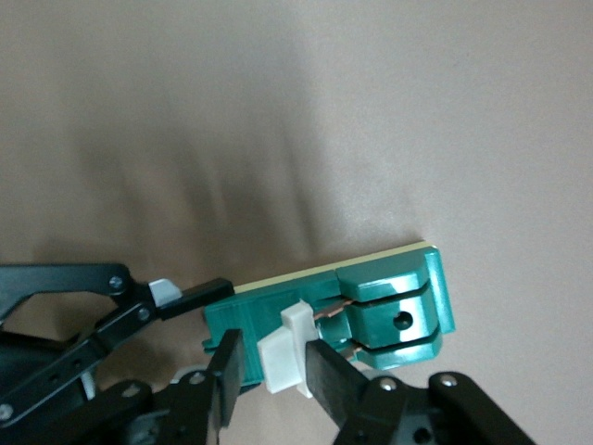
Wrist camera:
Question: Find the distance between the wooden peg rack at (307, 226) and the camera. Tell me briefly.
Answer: I don't see any wooden peg rack in this image.

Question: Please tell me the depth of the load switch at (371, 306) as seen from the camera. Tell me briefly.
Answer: It's 0.156 metres away.

